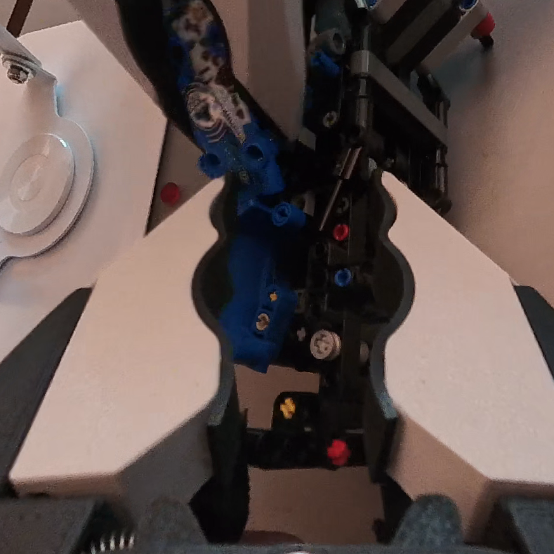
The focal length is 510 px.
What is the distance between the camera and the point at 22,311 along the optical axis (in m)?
0.292

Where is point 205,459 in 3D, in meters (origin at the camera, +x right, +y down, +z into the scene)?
(-0.010, 0.025, 0.075)

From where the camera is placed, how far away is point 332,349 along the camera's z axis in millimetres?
129

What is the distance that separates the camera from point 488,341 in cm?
8.1

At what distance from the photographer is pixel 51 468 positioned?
0.222 feet

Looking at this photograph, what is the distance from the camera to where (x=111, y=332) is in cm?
8.6

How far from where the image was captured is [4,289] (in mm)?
303

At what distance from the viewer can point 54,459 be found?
6.9 cm

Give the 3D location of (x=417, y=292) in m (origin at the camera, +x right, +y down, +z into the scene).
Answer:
(0.025, 0.002, 0.091)

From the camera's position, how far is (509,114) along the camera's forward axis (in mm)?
187

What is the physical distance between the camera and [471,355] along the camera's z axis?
7.9 centimetres
